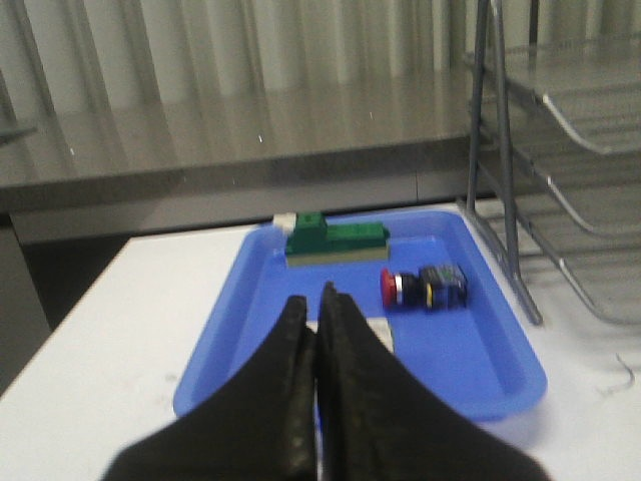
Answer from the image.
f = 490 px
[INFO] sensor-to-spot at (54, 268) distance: 747 millimetres
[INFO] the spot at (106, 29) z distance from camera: 1190 millimetres
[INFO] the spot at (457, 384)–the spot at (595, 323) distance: 145 millimetres
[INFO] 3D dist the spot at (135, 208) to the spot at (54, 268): 167 millimetres
